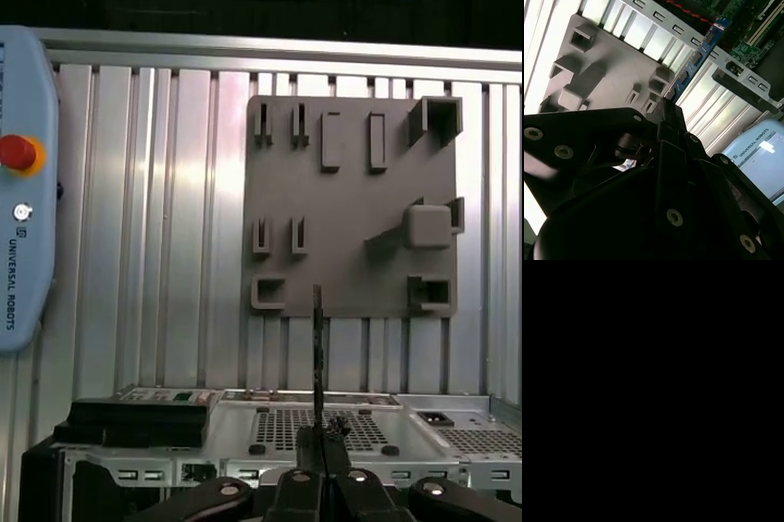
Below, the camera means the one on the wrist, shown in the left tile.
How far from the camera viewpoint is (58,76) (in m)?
0.443

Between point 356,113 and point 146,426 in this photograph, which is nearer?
point 146,426

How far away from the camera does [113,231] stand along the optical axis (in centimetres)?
43.1

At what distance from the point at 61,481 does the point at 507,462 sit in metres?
0.261

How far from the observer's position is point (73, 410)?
0.929 ft

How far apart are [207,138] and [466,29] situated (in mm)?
1180

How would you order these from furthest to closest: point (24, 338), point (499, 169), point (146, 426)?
1. point (499, 169)
2. point (24, 338)
3. point (146, 426)

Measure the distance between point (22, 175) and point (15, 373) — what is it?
0.617 ft

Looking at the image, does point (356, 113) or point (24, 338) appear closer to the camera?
point (24, 338)

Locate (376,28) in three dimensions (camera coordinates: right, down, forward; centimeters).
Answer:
(34.7, -69.6, 126.9)

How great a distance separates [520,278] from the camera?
1.352 feet

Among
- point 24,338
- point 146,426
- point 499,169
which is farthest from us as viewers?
point 499,169

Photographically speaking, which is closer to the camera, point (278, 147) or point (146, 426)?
point (146, 426)

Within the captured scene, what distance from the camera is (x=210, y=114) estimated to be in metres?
0.437

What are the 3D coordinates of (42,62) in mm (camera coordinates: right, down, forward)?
(-196, -179, 403)

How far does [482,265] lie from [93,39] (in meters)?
0.450

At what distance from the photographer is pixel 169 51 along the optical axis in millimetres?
447

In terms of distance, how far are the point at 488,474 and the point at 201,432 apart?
17.3cm

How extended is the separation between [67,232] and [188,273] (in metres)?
0.124

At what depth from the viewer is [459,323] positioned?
1.350ft

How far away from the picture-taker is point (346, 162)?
0.420 meters

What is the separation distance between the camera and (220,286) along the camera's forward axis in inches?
16.68

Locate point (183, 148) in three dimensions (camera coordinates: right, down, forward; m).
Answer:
(-0.076, -0.111, 0.434)
